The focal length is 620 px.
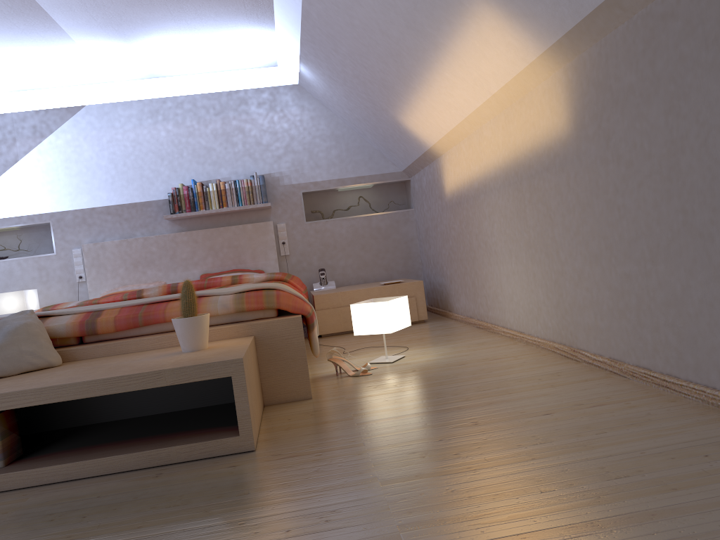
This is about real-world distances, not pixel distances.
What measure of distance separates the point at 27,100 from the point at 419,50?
3.83 meters

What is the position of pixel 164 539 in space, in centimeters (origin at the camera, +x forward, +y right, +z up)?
(142, -45, -61)

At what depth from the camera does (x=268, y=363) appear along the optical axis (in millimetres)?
2657

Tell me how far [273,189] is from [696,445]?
4556mm

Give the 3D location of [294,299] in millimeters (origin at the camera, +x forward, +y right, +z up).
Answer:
(2791, -291, -131)

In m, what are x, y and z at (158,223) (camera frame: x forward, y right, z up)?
(5.54, -1.79, 0.42)

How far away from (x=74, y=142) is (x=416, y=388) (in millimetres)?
4267

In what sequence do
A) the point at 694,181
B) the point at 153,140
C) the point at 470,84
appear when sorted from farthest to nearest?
the point at 153,140 > the point at 470,84 > the point at 694,181

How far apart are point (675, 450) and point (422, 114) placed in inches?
118

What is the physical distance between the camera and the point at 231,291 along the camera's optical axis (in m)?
2.85

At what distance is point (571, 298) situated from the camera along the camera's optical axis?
108 inches

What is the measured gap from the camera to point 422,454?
69.7 inches

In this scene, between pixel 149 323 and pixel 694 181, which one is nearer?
pixel 694 181

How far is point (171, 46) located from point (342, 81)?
1367 millimetres

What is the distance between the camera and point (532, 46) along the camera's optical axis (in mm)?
2566

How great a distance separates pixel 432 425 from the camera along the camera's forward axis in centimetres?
204

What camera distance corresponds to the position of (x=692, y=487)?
1327 millimetres

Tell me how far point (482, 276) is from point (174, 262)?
282cm

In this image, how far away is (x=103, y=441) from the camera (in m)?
2.18

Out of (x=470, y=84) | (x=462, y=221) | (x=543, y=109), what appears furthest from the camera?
(x=462, y=221)

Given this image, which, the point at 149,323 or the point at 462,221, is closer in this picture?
the point at 149,323

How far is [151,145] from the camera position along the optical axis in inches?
218

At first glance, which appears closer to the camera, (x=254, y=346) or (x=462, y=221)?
(x=254, y=346)
